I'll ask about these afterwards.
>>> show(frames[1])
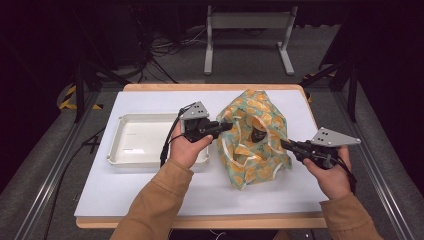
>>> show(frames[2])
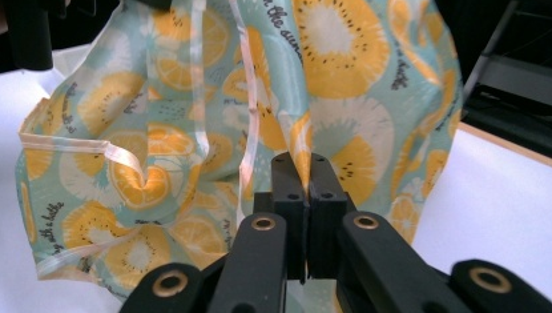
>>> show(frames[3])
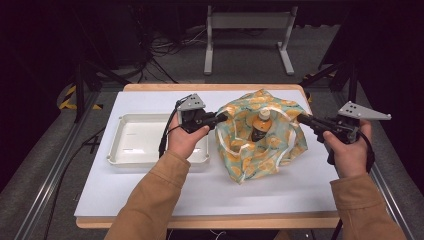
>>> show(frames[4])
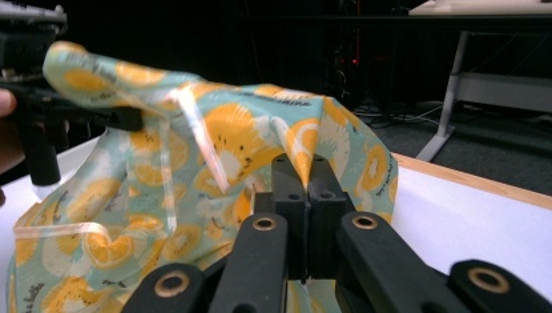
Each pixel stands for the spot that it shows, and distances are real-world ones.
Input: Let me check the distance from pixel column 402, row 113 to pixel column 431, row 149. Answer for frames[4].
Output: 476 millimeters
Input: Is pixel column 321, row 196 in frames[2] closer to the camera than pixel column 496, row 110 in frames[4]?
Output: yes
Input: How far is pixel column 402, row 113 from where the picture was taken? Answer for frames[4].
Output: 1955 millimeters
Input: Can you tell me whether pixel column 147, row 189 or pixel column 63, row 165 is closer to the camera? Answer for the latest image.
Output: pixel column 147, row 189
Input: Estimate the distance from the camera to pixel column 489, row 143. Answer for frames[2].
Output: 387 millimeters
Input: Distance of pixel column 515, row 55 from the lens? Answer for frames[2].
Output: 1483 millimeters
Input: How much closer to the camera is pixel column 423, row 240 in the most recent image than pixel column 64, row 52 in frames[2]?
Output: 123 millimeters
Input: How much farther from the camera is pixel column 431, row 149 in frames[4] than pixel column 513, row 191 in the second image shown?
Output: 1230 millimeters
